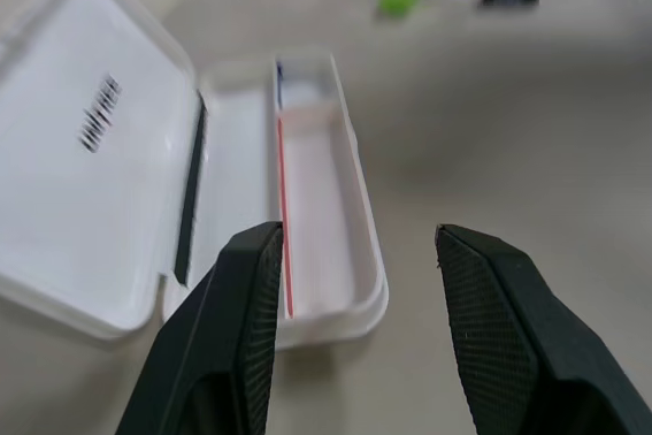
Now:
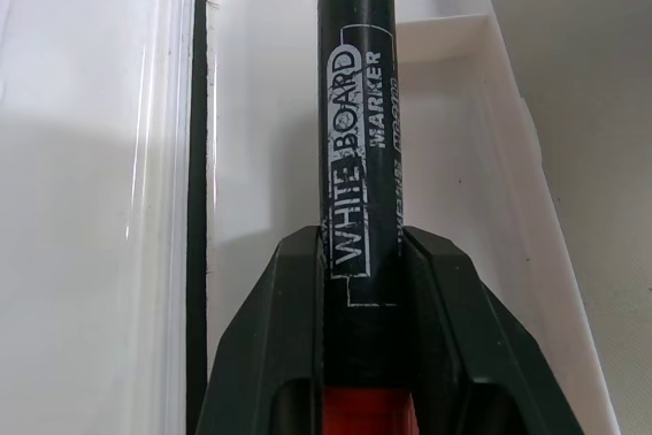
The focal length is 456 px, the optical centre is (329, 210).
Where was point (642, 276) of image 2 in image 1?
[601, 226]
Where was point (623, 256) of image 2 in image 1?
[589, 214]
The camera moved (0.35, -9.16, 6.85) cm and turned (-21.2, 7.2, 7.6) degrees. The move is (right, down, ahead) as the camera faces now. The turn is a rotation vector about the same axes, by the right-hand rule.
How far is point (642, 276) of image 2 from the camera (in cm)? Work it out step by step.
Match in image 1: (601, 226)
Lens distortion: small
Without the rotation = (601, 226) rotated by (21.2, -7.2, -7.6) degrees = (532, 23)
Shift in y = 23 - 276 = -253 px
Pixels from centre = 23 - 210 = -187 px
Depth = (focal length * move down - pixels from centre * move ahead) / shift = (456 * (-9.16) - (-187) * 6.85) / (-253) = (-4176.96 - (-1280.95)) / (-253) = -2896.01 / (-253) = 11.4 cm
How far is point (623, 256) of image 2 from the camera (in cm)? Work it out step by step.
Match in image 1: (589, 214)
Lens distortion: small
Without the rotation = (589, 214) rotated by (21.2, -7.2, -7.6) degrees = (522, 11)
Shift in y = 11 - 256 = -245 px
Pixels from centre = 11 - 210 = -199 px
Depth = (focal length * move down - pixels from centre * move ahead) / shift = (456 * (-9.16) - (-199) * 6.85) / (-245) = (-4176.96 - (-1363.15)) / (-245) = -2813.81 / (-245) = 11.5 cm
